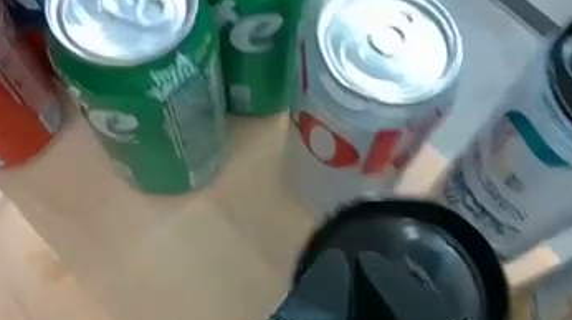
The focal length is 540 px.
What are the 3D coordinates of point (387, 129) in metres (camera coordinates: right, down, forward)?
(0.038, -0.011, 0.198)

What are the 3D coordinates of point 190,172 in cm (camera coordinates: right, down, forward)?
(-4.7, 0.6, 27.0)

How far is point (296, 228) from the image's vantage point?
0.959 feet

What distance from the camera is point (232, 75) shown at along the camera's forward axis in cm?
27.2

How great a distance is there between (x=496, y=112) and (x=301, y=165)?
0.10 meters

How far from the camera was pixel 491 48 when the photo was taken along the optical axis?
1.56m

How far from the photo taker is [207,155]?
10.63 inches

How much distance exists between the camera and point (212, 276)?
0.28m

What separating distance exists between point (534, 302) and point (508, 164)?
8.1 centimetres

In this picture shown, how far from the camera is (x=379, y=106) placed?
0.19 meters

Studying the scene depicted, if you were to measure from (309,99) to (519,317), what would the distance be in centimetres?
14.1

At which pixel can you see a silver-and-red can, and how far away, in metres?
(374, 83), 0.193 metres

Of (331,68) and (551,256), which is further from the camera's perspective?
(551,256)

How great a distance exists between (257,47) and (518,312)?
17.3 cm

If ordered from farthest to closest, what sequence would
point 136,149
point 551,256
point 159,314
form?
point 551,256
point 159,314
point 136,149

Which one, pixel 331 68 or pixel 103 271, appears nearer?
pixel 331 68

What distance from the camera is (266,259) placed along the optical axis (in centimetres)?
28.5

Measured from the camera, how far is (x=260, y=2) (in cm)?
22.6
